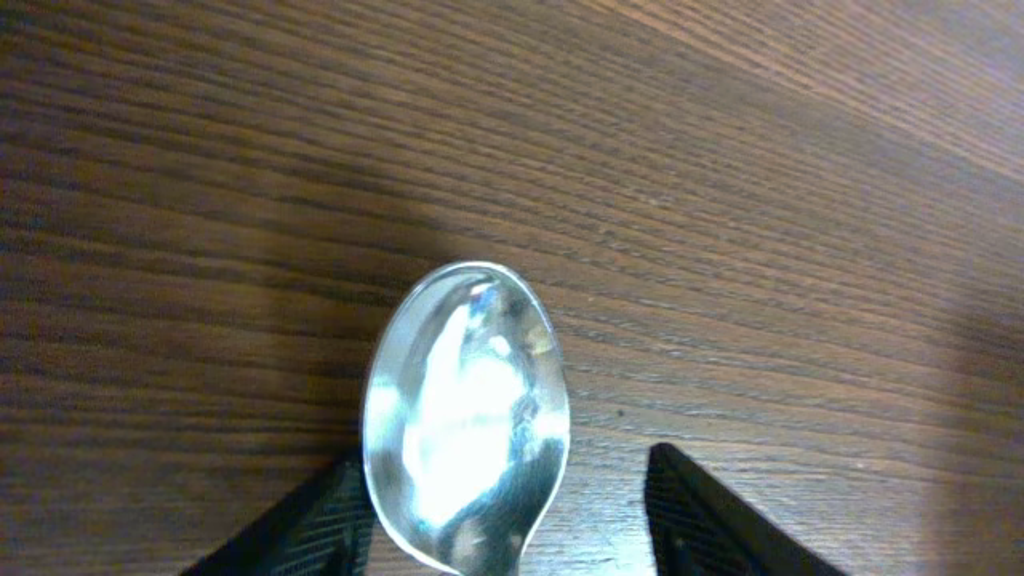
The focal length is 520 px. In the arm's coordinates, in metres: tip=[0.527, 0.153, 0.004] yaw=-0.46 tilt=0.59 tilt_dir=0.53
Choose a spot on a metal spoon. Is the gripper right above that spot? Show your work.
Metal spoon: pixel (468, 400)
Going straight down, the gripper lands at: (505, 469)
Gap right in the image ≈ -0.008 m
Gap up in the image ≈ 0.013 m
Image right, in the arm's axes = (cos(yaw), sin(yaw)) = (cos(-0.46), sin(-0.46)) = (0.896, -0.444)
Image up, in the arm's axes = (-sin(yaw), cos(yaw)) = (0.444, 0.896)
Move = gap right · image right + gap up · image up = -0.008 · (0.896, -0.444) + 0.013 · (0.444, 0.896) = (-0.001, 0.015) m
Goal = tip + move = (0.527, 0.153) + (-0.001, 0.015) = (0.526, 0.168) m
Distance to move = √((-0.001)² + 0.015²) = 0.015 m
Lined up (within 0.02 m)? 0.015 < 0.02, so yes
